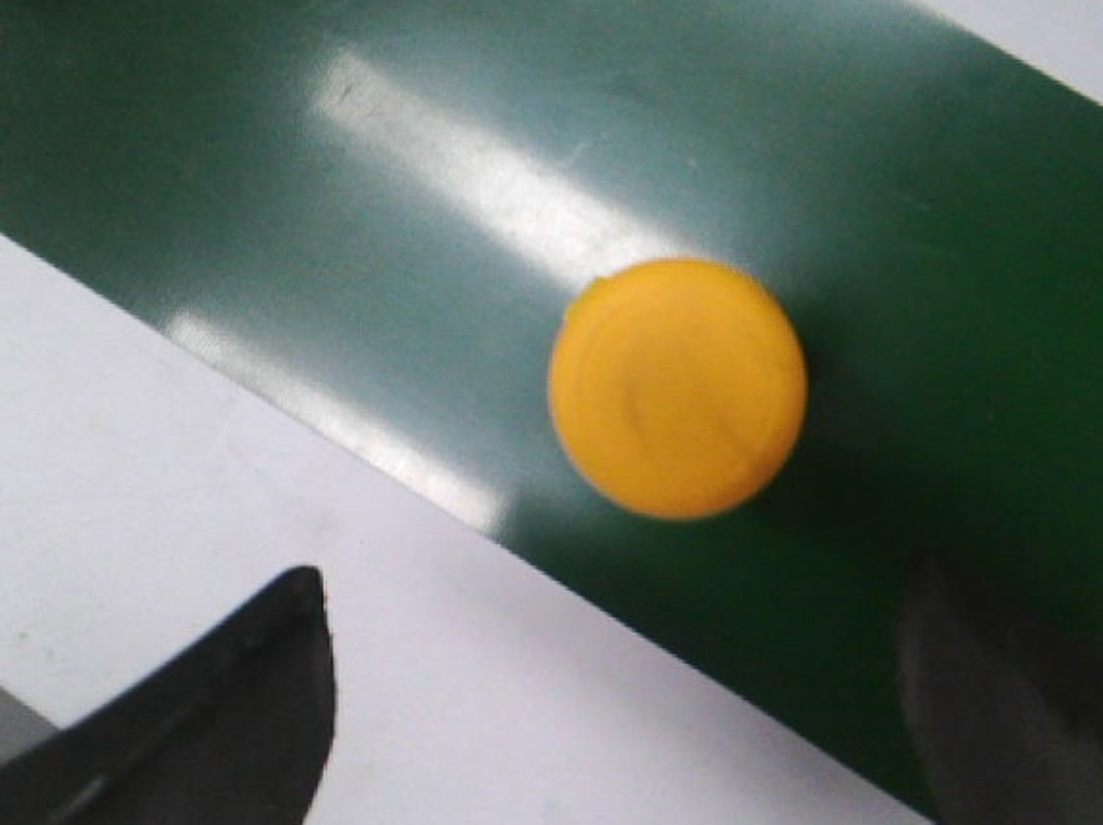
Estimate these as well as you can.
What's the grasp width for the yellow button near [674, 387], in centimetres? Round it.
roughly 4 centimetres
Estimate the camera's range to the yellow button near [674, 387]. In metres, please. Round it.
roughly 0.15 metres
